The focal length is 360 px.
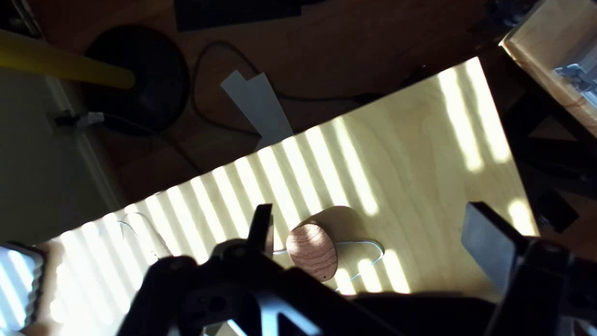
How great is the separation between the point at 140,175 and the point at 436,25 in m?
1.099

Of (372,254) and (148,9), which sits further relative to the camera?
(148,9)

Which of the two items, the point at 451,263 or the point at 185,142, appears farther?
the point at 185,142

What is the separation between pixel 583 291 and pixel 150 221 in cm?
41.8

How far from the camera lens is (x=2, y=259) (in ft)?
1.407

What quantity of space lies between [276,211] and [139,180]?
3.292ft

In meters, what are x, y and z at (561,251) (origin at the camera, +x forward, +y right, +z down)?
(0.111, 0.084, 0.026)

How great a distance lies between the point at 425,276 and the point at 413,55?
0.865m

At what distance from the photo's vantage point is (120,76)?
3.514 feet

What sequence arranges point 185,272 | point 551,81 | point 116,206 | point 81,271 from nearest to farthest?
point 185,272 → point 551,81 → point 81,271 → point 116,206

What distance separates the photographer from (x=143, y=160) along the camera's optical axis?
4.103 ft

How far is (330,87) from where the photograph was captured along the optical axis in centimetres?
114.3

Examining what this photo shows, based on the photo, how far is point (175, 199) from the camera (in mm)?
424

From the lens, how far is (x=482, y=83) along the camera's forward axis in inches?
14.82

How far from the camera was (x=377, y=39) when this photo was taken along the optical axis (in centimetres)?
111.2

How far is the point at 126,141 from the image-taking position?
4.103ft

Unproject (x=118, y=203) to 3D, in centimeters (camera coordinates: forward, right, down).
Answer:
(121.3, -61.0, 12.1)
